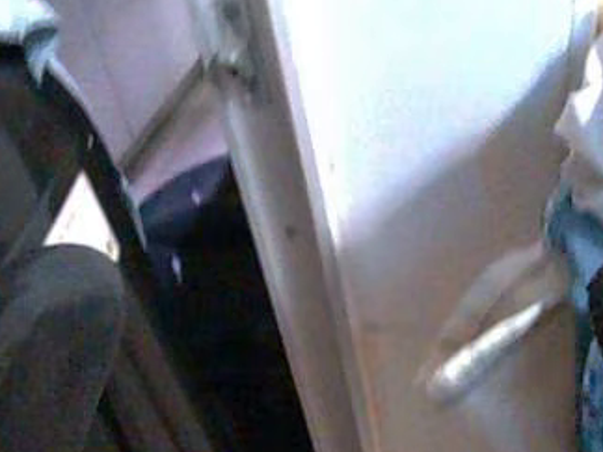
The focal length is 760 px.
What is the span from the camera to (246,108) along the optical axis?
1.282 feet

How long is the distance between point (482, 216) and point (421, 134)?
0.198 ft

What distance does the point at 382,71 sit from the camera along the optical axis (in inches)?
14.51

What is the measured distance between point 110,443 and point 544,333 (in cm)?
21.0

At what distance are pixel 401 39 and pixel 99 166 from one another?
0.15 m

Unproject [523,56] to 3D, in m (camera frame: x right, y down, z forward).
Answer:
(0.102, -0.077, 0.344)

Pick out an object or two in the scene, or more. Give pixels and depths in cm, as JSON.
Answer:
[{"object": "white cabinet panel", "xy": [442, 134], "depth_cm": 38.5}]

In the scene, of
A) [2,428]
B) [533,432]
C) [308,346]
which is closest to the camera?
[2,428]

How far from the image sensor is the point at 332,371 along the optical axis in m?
0.55

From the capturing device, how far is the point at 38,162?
309 mm

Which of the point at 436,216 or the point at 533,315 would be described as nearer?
the point at 533,315

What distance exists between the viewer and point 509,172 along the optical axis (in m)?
0.39

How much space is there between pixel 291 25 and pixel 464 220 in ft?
0.48

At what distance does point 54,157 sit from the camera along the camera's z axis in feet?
1.04

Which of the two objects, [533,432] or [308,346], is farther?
[308,346]

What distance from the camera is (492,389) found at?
29.4 cm

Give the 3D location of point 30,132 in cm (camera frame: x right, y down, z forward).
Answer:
(-11.0, -3.8, 30.4)

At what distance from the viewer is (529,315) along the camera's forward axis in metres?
0.29
